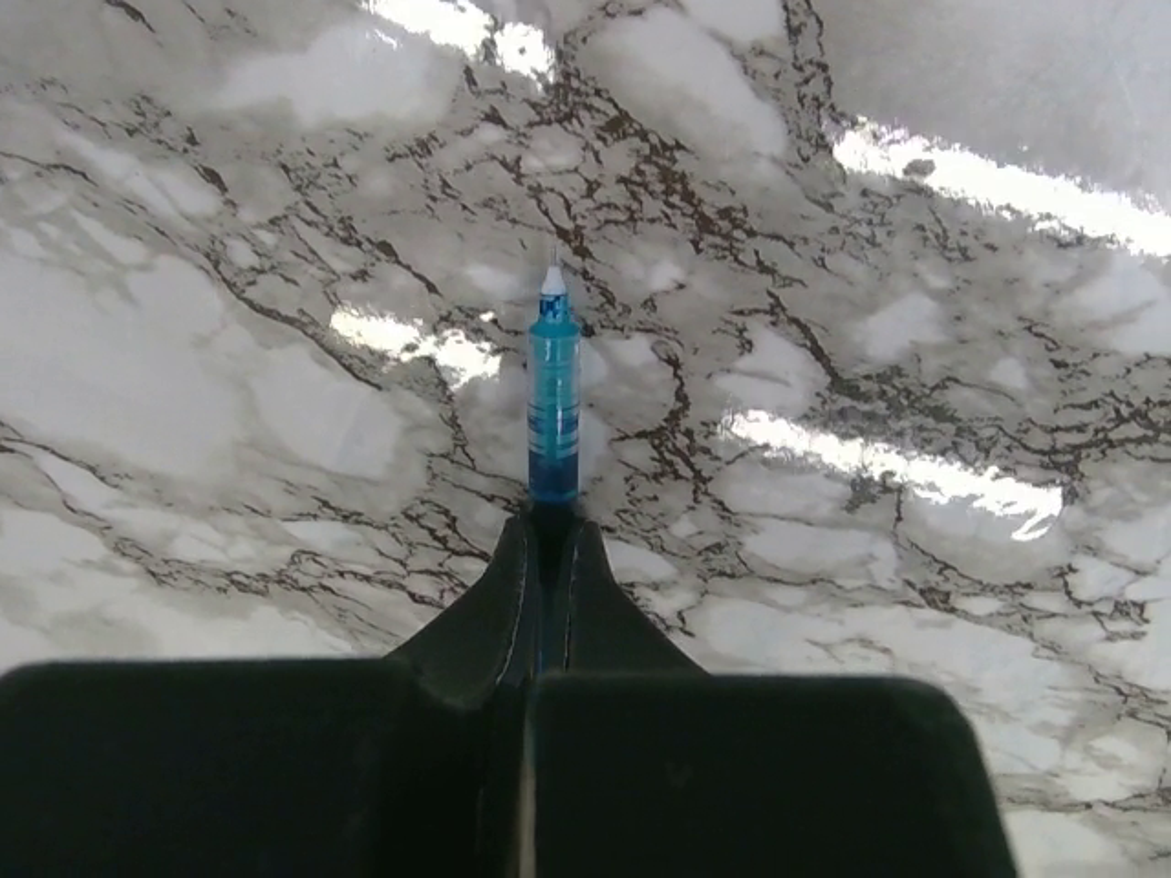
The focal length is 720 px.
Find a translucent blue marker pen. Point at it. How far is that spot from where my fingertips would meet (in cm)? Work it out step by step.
Where the fingertips would meet: at (559, 538), depth ≈ 14.9 cm
Translucent blue marker pen: at (555, 337), depth ≈ 12.6 cm
Forward = object depth − fingertip depth = 12.6 − 14.9 = -2.3 cm
Right of the fingertips ≈ 0.0 cm
Down from the fingertips ≈ -3.8 cm
Distance = √(forward² + right² + down²) = √((-2.3)² + 0.0² + (-3.8)²) = 4.4 cm
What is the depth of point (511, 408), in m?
0.140
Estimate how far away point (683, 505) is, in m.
0.148
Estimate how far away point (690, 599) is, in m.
0.158
